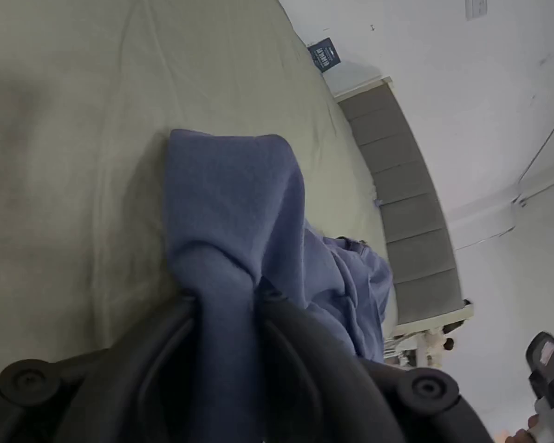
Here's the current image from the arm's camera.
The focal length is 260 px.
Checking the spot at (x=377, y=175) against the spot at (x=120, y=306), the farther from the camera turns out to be the spot at (x=377, y=175).
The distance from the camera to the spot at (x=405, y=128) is 111 centimeters.
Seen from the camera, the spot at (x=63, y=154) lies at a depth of 7 centimeters.
